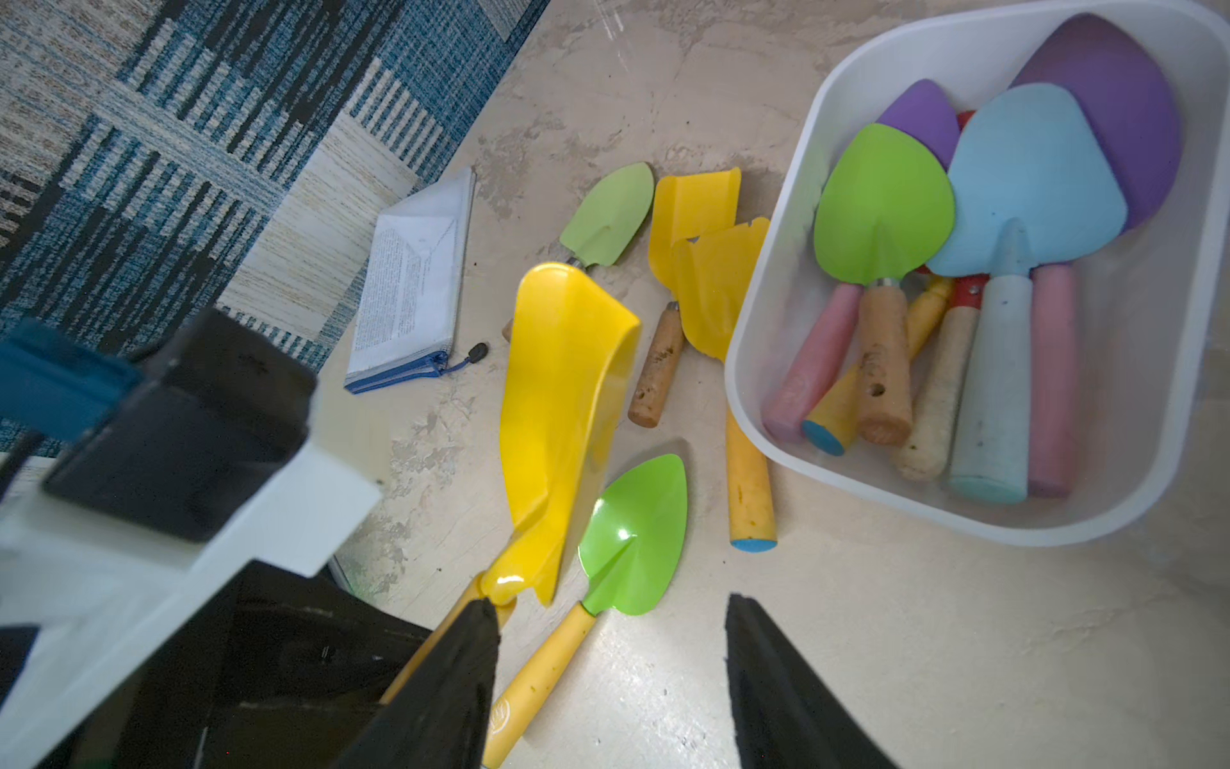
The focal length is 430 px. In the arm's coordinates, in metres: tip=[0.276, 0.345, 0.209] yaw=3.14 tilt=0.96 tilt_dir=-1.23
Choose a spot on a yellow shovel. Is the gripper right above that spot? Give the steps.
Yellow shovel: at (574, 329)
Going straight down, the gripper lands at: (751, 602)
Error right in the picture ≈ -0.012 m
Error up in the picture ≈ 0.073 m
Picture right, in the arm's axes = (cos(yaw), sin(yaw)) = (cos(3.14), sin(3.14)) = (-1.000, 0.002)
Picture up, in the arm's axes = (-sin(yaw), cos(yaw)) = (-0.002, -1.000)
Move = error right · picture right + error up · picture up = -0.012 · (-1.000, 0.002) + 0.073 · (-0.002, -1.000) = (0.012, -0.073) m
New position = tip + move = (0.276, 0.345) + (0.012, -0.073) = (0.288, 0.272) m
Length of the move = √(0.012² + (-0.073)²) = 0.074 m
Lined up (within 0.02 m)? 0.074 ≥ 0.02, so no
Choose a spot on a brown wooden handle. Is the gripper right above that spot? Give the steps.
Brown wooden handle: at (660, 366)
Going straight down, the gripper lands at: (751, 602)
Error right in the picture ≈ -0.038 m
Error up in the picture ≈ 0.137 m
Picture right, in the arm's axes = (cos(yaw), sin(yaw)) = (cos(3.14), sin(3.14)) = (-1.000, 0.002)
Picture up, in the arm's axes = (-sin(yaw), cos(yaw)) = (-0.002, -1.000)
Move = error right · picture right + error up · picture up = -0.038 · (-1.000, 0.002) + 0.137 · (-0.002, -1.000) = (0.038, -0.137) m
New position = tip + move = (0.276, 0.345) + (0.038, -0.137) = (0.314, 0.208) m
Length of the move = √(0.038² + (-0.137)²) = 0.142 m
Lined up (within 0.02 m)? 0.142 ≥ 0.02, so no
